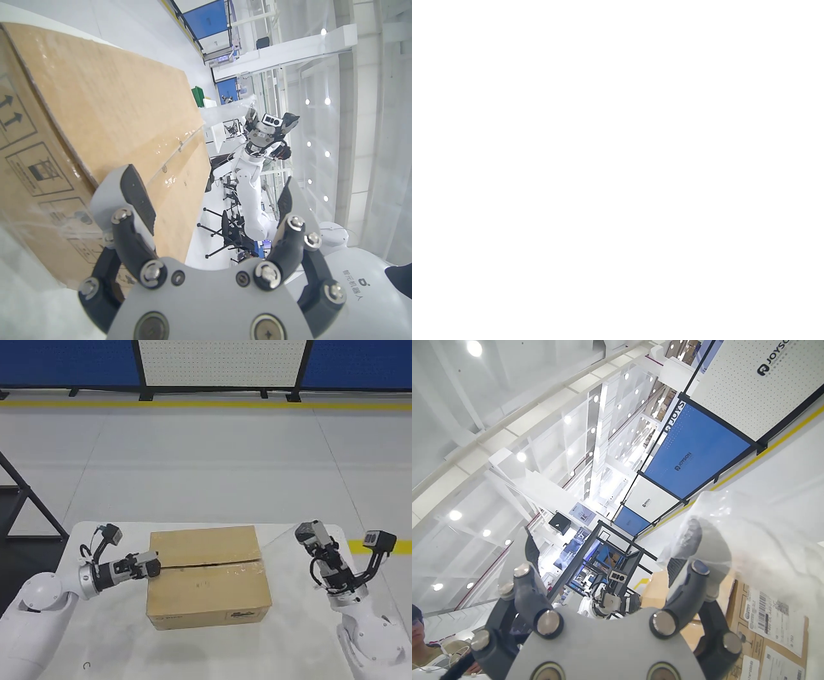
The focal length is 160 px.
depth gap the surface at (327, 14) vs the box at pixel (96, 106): 3379 mm
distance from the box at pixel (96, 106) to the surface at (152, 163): 69 mm
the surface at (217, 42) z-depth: 4252 mm
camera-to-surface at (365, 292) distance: 315 mm
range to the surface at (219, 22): 3375 mm
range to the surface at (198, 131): 344 mm
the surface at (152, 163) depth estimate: 159 mm
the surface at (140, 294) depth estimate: 51 mm
